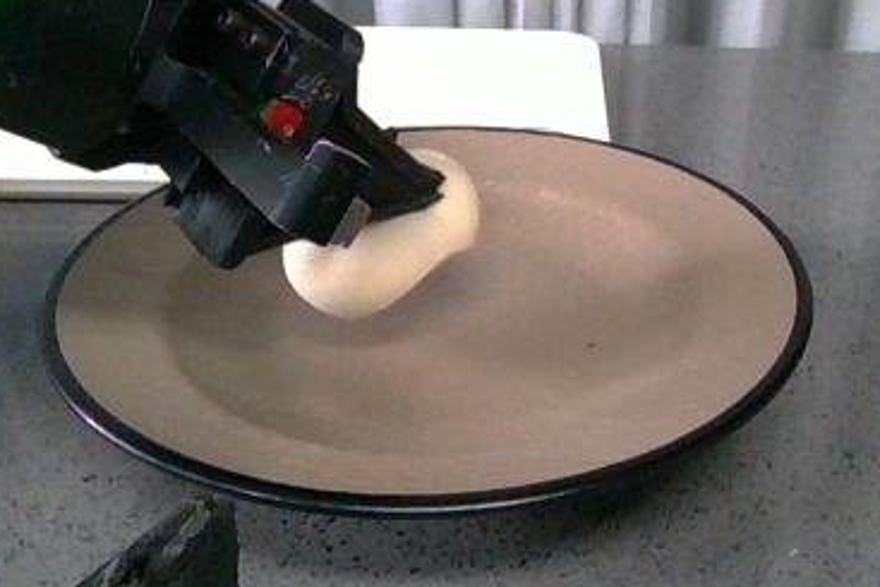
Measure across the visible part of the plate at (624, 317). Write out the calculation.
Physical size: about 20.9 cm
Opposite edges: (50, 369), (804, 275)
Size in pixels = sqrt((804 - 50)^2 + (369 - 275)^2) = 760 px
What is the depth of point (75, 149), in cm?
22.6
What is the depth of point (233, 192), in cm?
23.9
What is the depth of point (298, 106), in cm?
22.6
